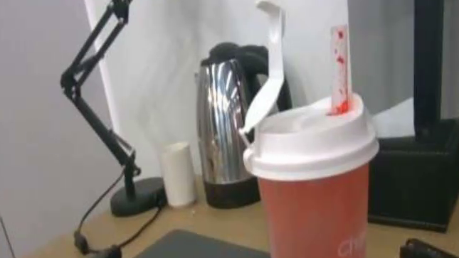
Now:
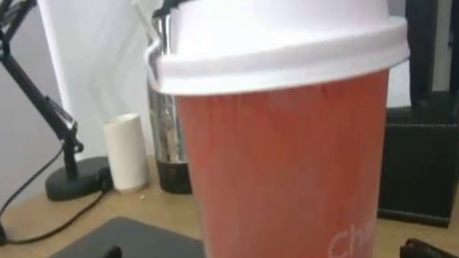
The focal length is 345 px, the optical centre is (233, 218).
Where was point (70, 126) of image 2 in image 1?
[130, 154]
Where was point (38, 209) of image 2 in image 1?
[108, 223]
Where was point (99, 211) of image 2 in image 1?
[159, 224]
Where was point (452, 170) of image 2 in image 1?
[449, 188]
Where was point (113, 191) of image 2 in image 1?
[167, 207]
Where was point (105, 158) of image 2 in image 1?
[159, 180]
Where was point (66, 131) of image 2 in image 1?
[126, 158]
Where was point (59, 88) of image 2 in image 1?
[110, 114]
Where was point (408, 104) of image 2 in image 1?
[412, 133]
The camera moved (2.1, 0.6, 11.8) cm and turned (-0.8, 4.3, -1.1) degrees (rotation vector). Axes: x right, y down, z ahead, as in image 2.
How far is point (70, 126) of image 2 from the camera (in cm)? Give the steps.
Match in image 1: (130, 154)
Lens distortion: small, but non-square pixels can throw off triangulation
Estimated depth ≈ 70.6 cm
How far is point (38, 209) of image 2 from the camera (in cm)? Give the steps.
Match in image 1: (108, 223)
Lens distortion: small
Corrected for the turn = (108, 223) rotated by (0.8, -4.3, 1.1) degrees = (78, 216)
Shift in x = 78 - 38 = 40 px
Pixels from centre = 78 - 233 = -155 px
Depth = (focal length · move right - pixels from centre · move ahead) / shift = (345 · 2.1 - (-155) · 11.8) / 40 = (724.5 - (-1829)) / 40 = 2553.5 / 40 = 63.8 cm
